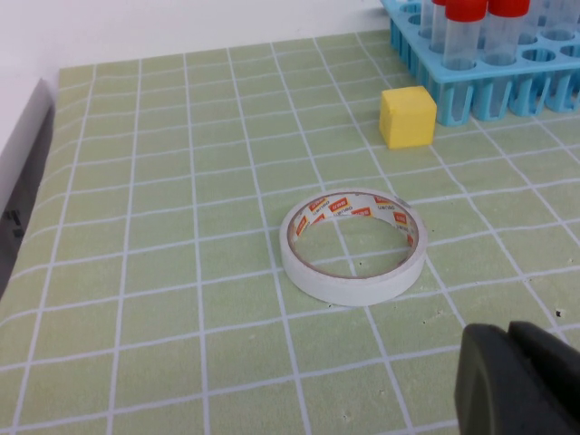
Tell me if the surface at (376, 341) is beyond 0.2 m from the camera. Yes.
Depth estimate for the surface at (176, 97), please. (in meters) Around 0.57 m.
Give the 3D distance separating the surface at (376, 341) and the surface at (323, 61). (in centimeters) Around 39 cm.
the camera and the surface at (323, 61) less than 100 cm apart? Yes.
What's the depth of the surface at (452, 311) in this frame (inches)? Around 13 in.
